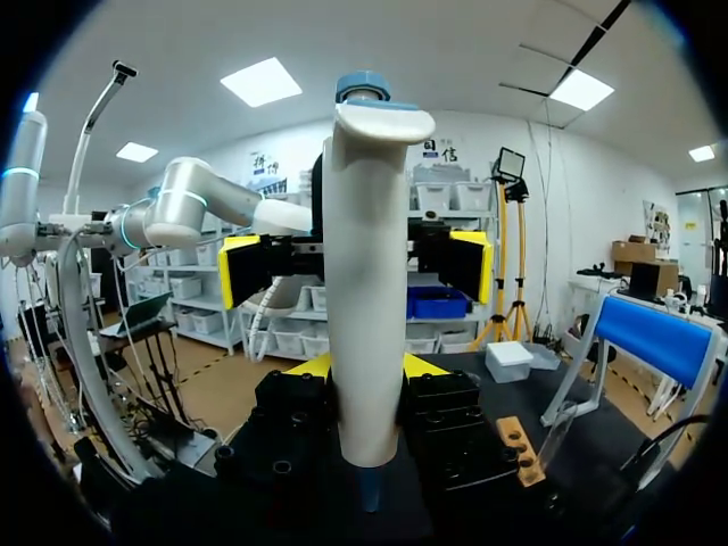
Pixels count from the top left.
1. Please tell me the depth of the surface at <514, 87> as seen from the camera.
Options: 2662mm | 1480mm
1480mm
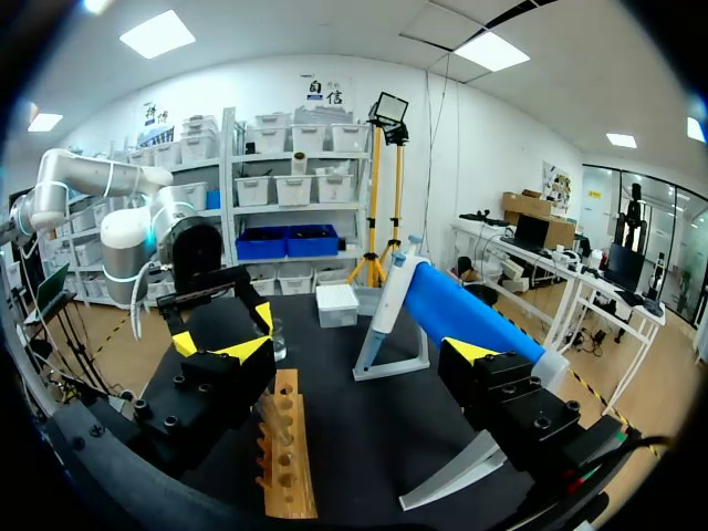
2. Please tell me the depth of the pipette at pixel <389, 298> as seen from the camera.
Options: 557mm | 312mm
312mm
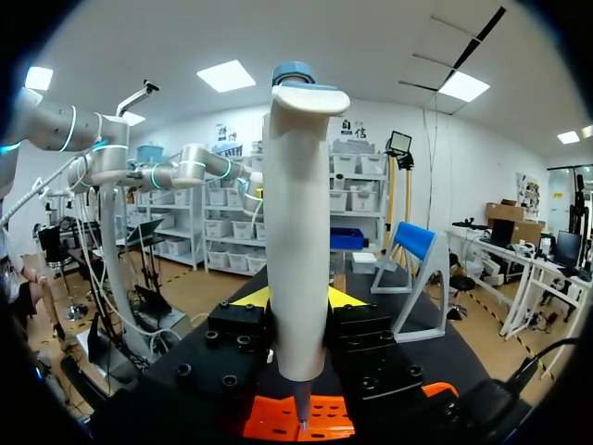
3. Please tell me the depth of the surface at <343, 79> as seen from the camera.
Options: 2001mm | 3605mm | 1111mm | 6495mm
2001mm
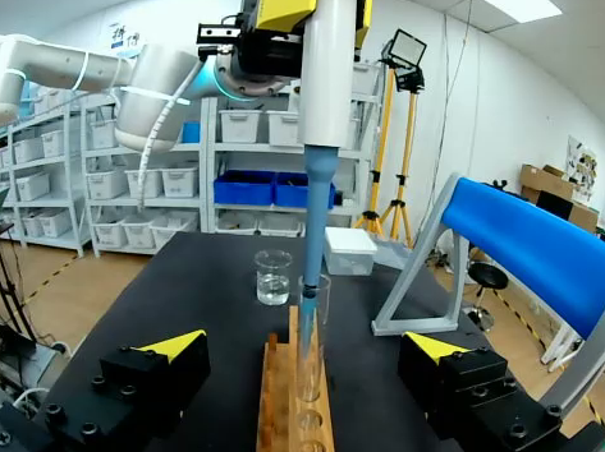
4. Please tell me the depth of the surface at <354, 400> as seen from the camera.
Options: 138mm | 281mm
281mm
